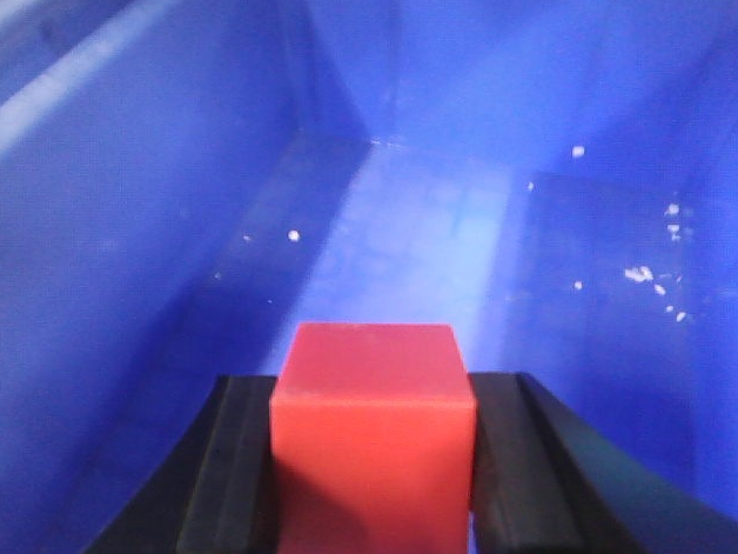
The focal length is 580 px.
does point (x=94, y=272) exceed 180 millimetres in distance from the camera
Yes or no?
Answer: yes
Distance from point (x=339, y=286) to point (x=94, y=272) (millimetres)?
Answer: 152
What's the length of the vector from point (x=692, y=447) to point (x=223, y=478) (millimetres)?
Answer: 307
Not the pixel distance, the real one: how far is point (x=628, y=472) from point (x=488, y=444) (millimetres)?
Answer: 19
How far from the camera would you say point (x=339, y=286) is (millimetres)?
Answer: 385
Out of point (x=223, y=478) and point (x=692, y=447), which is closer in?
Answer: point (x=223, y=478)
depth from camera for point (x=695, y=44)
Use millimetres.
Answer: 353
